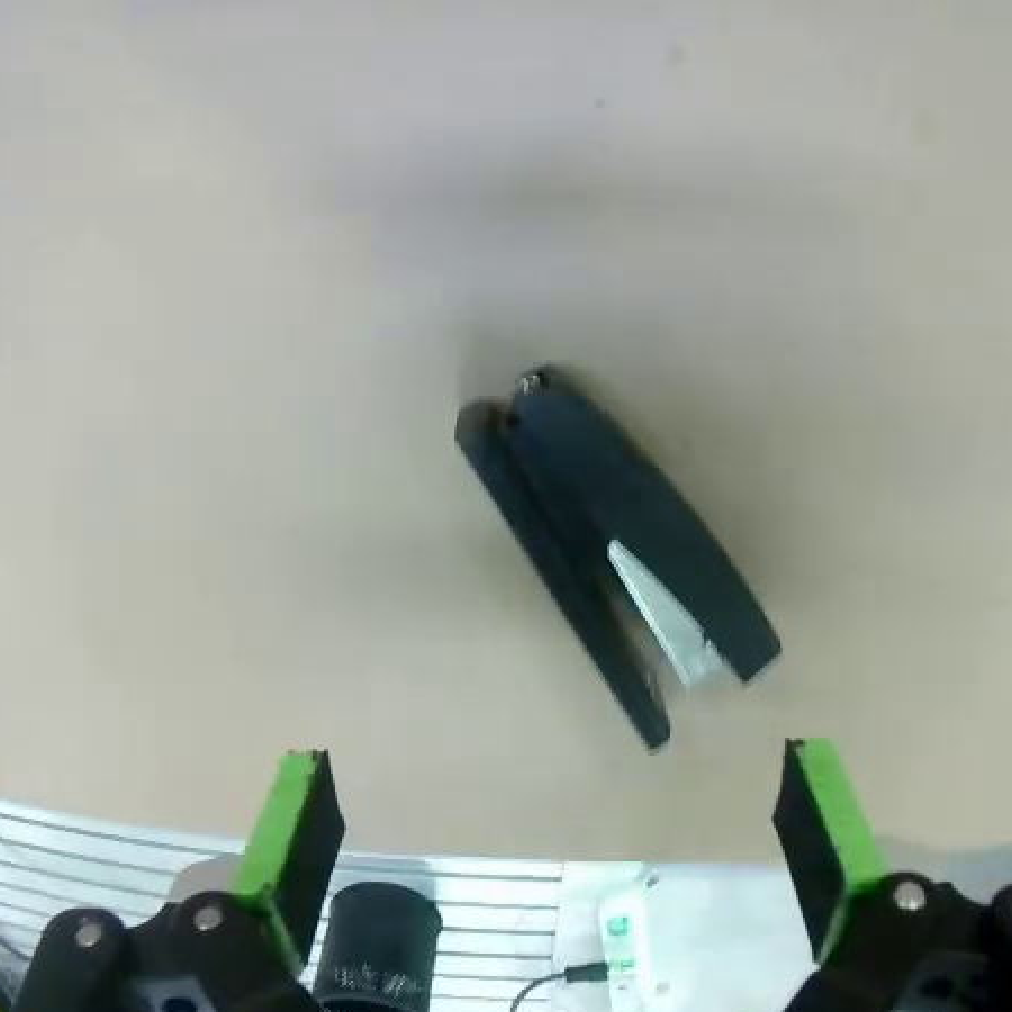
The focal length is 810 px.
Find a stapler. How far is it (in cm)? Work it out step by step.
Location: (592, 511)
Opposite edges: (548, 585), (682, 502)
Span in the image = √((682 - 548)² + (585 - 502)²) = 158 px
Physical span ≈ 4.4 cm
Depth = focal length · physical span / span in the image = 810 · 4.4 / 158 = 22.6 cm
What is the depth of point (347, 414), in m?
0.239
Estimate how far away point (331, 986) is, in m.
0.442
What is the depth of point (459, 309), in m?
0.225
